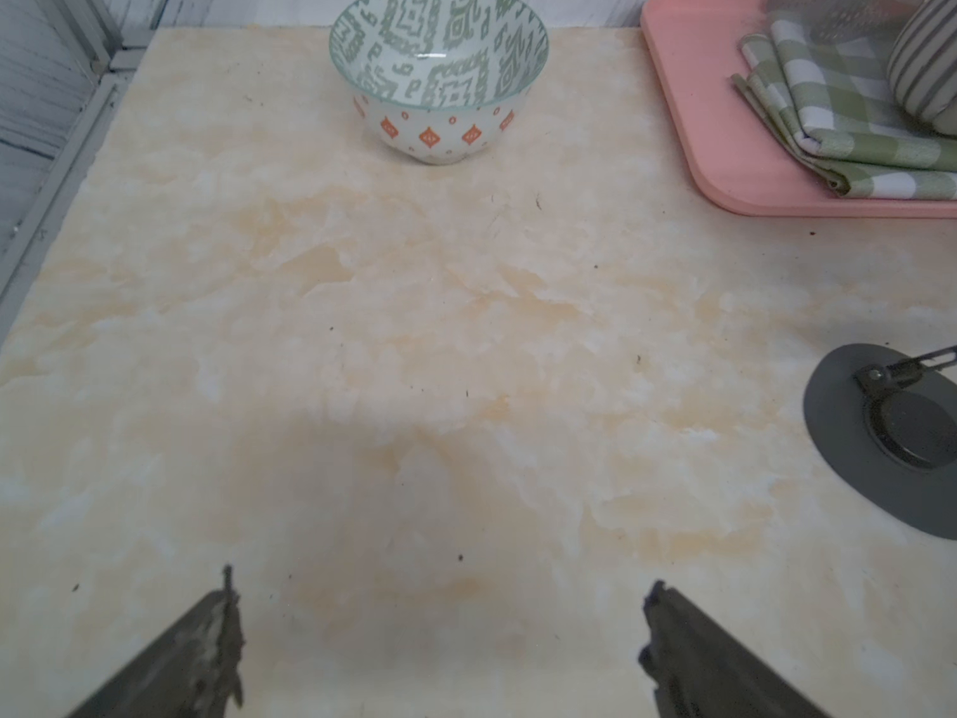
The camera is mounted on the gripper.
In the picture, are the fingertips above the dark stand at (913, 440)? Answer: No.
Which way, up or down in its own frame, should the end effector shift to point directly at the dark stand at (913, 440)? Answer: Down.
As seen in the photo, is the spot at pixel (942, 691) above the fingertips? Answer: No.
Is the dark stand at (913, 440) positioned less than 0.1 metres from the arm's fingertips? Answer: No.
